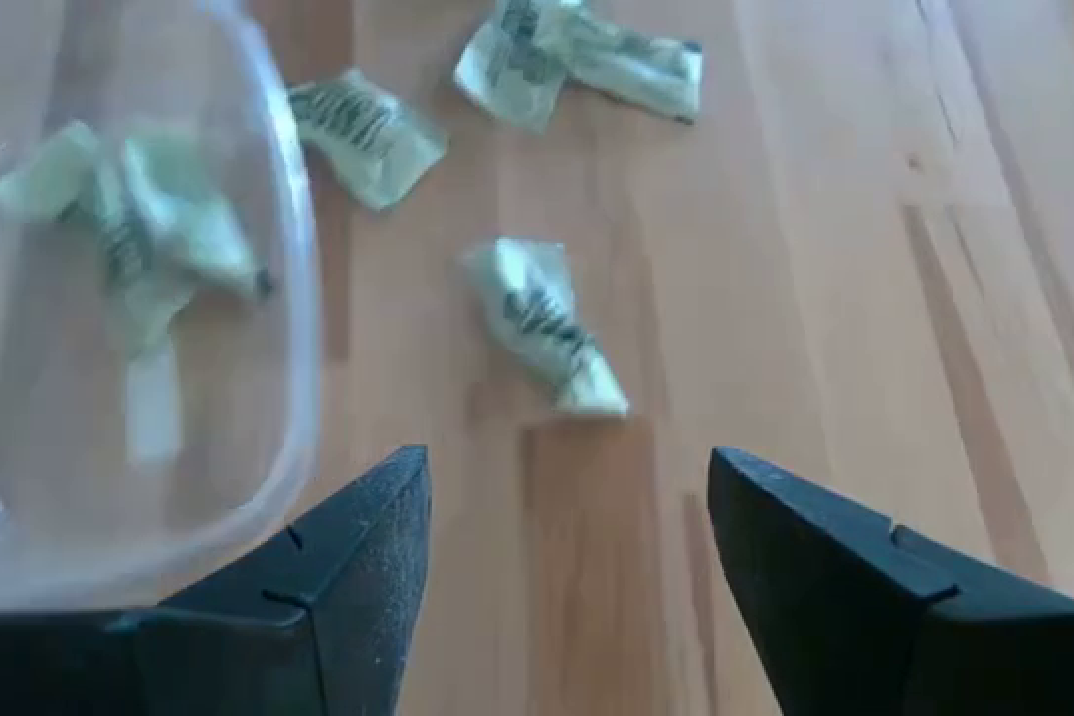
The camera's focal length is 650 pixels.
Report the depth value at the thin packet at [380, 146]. 0.191 metres
